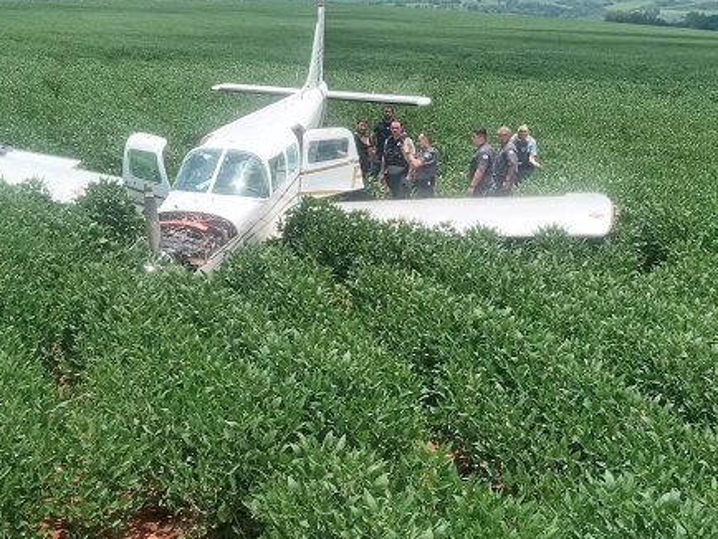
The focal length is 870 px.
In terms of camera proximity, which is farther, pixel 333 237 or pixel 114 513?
pixel 333 237

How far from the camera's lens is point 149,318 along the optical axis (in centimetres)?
1016

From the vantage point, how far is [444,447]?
841 centimetres

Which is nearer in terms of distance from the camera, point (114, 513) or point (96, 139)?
point (114, 513)

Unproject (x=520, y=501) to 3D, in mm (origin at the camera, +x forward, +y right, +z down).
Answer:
(7059, 1316, 1892)

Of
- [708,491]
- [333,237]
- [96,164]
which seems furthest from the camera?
[96,164]

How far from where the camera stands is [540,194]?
19.0 meters

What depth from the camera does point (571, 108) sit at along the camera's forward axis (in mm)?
34738

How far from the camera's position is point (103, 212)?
14.8 m

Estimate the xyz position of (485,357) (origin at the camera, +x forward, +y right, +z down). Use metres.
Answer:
(9.13, 1.34, 0.93)

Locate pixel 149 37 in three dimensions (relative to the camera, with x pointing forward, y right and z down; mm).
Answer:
(74195, -17744, -19753)

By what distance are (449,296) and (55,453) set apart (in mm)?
5164

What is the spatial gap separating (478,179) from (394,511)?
13116 millimetres

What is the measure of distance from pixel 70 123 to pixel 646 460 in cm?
2466

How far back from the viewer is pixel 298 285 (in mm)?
11411

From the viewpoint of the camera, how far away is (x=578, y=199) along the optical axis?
15.8 meters

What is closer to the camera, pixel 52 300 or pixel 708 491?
pixel 708 491

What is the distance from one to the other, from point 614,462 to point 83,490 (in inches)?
177

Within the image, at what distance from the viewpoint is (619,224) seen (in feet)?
50.3

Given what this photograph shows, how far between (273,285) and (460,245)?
320cm

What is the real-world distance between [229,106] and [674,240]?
69.3 feet

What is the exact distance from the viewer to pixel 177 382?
8.64 metres

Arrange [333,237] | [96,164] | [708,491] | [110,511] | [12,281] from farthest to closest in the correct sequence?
1. [96,164]
2. [333,237]
3. [12,281]
4. [110,511]
5. [708,491]
